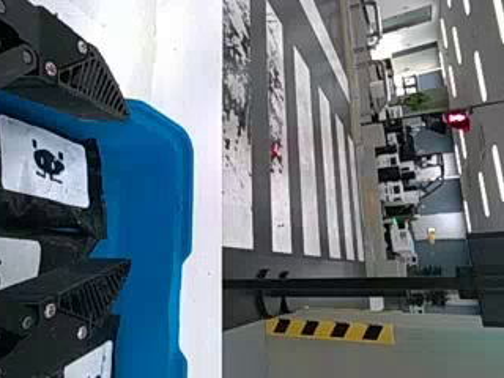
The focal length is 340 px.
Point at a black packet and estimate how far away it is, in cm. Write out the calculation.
Location: (24, 188)
Edge pixels: (28, 229), (38, 127)
Span in the image = sqrt((38 - 28)^2 + (229 - 127)^2) = 102 px
Physical span ≈ 7.2 cm
Depth = focal length * physical span / span in the image = 340 * 7.2 / 102 = 24.0 cm
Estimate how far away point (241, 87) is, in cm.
243.1
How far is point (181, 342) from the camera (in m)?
0.399
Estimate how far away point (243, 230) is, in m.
2.178
